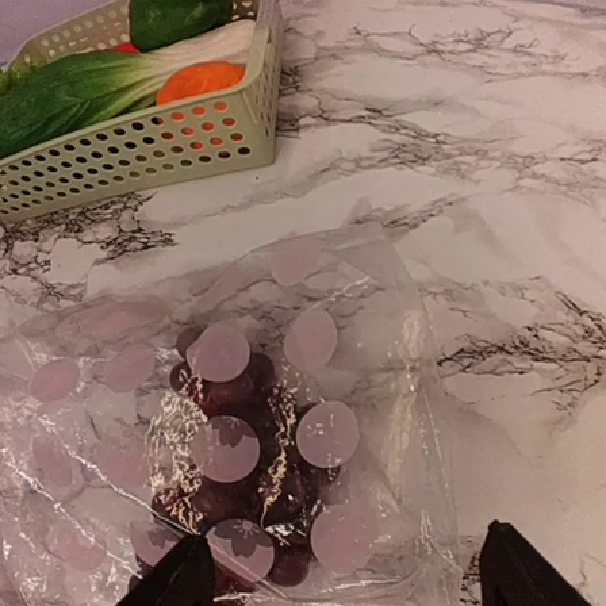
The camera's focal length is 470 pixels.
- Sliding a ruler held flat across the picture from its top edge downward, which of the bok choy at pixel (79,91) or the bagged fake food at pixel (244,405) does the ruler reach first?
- the bok choy
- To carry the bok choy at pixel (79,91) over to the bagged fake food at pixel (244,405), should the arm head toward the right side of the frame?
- yes
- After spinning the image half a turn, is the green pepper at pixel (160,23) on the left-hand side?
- no
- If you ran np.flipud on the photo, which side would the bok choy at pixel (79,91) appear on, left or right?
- left
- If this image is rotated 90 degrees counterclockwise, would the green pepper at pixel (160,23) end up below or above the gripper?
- below
